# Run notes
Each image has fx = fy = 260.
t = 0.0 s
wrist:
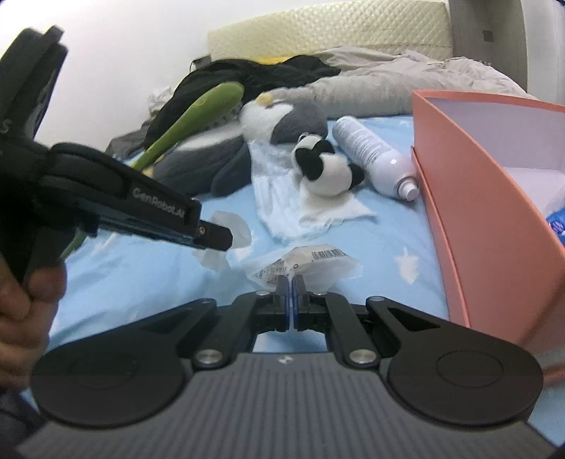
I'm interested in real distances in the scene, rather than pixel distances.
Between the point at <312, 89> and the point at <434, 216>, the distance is 0.473 m.
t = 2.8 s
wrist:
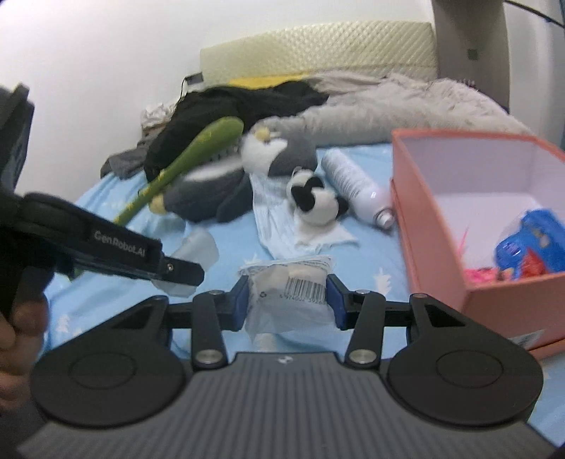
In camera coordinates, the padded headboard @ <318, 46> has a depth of 1.597 m.
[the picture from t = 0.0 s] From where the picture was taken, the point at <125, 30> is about 1.236 m away.
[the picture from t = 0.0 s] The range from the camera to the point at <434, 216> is 0.223 m.
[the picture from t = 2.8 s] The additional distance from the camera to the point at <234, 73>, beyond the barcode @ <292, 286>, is 1.633 m.
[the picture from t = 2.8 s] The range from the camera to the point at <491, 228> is 0.308 m.
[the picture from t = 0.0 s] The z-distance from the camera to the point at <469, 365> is 0.044 m.
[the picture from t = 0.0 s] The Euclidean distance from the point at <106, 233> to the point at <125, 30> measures 1.852 m.
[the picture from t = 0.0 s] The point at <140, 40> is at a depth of 1.377 m.
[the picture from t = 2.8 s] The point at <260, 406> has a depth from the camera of 0.041 m.
